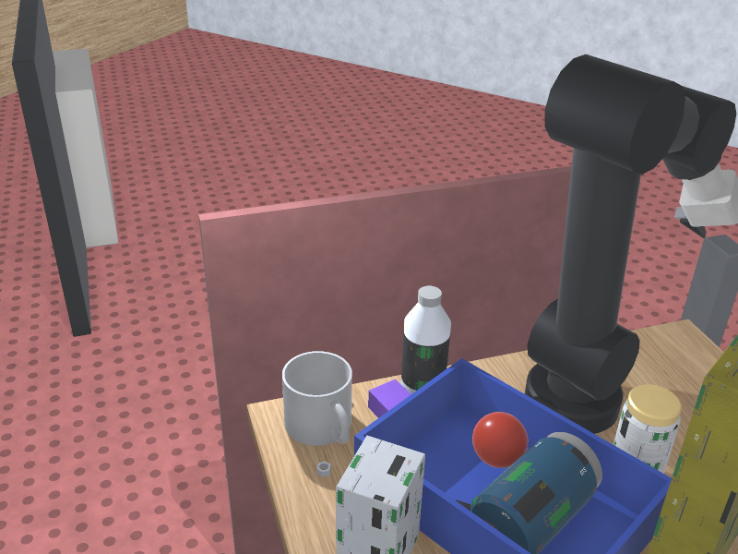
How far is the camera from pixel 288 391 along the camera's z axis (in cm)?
100.4

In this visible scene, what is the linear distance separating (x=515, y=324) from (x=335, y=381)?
602 mm

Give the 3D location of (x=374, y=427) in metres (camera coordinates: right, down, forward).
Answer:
(0.006, 0.176, 0.957)

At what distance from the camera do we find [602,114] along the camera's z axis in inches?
31.83

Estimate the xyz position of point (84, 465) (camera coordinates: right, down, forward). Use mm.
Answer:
(-696, 461, 1997)

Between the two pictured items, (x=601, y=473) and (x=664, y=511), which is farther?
(x=601, y=473)

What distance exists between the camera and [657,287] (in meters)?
2.704

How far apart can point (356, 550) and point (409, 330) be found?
308 millimetres

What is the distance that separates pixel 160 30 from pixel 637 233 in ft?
10.154

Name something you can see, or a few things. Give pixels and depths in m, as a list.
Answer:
- bottle [425, 340]: 1.052 m
- jar [649, 425]: 0.912 m

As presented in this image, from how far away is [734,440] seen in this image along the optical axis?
2.307ft

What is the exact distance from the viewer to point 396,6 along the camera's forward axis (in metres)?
4.186

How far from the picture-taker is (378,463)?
0.834m

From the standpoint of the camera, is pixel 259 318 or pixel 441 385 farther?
pixel 259 318

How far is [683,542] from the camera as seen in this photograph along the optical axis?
788 mm

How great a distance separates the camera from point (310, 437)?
40.37 inches

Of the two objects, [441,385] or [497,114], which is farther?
[497,114]

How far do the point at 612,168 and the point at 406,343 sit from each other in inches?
14.32
